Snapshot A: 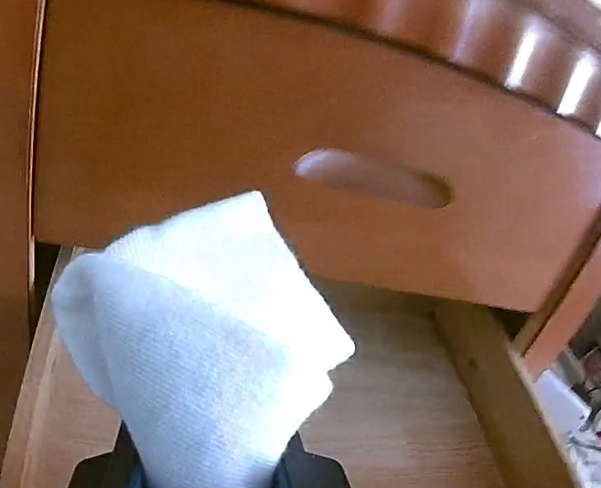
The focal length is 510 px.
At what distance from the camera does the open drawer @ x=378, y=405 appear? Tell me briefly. It's roughly 0.38 m from the lens.
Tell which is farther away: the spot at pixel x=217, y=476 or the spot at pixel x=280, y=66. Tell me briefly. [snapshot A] The spot at pixel x=280, y=66 lies farther out.
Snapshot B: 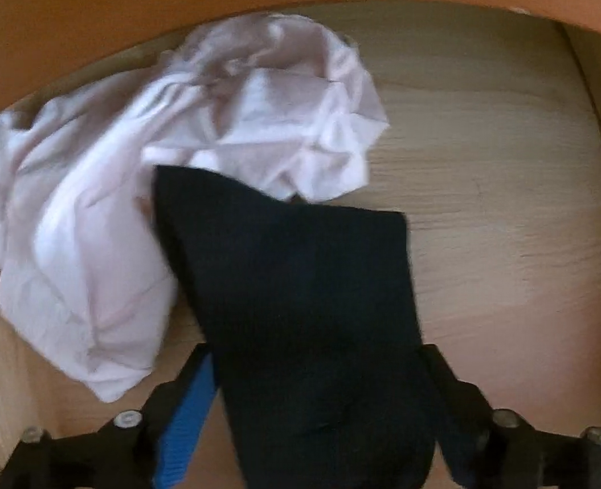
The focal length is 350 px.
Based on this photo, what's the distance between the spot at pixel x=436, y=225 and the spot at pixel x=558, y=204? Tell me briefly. Around 0.09 m.
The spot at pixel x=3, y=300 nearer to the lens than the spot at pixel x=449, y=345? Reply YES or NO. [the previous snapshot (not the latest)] YES
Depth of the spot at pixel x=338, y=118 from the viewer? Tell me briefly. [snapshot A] About 0.25 m from the camera.
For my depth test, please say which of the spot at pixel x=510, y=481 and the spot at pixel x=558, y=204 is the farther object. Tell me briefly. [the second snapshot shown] The spot at pixel x=558, y=204 is farther.
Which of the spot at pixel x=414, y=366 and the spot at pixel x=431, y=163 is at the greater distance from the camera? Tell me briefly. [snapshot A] It would be the spot at pixel x=414, y=366.
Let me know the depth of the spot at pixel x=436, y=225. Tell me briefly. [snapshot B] 0.17 m or so.
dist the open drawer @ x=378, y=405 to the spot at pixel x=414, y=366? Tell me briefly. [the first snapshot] roughly 0.07 m
